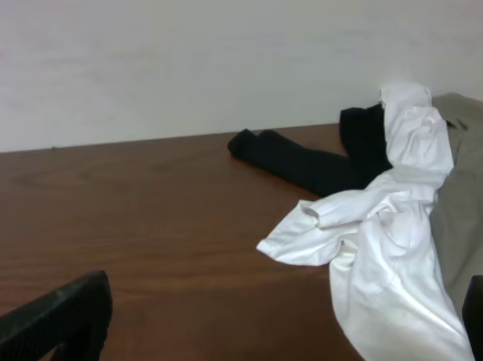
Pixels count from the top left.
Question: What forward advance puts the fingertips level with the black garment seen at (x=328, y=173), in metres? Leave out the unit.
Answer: 0.32

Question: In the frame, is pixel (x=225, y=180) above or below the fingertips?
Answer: above

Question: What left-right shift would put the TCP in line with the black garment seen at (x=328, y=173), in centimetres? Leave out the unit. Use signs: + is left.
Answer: -5

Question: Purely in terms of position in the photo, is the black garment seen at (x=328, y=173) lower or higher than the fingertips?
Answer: higher

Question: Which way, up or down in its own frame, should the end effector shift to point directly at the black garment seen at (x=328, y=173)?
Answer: down

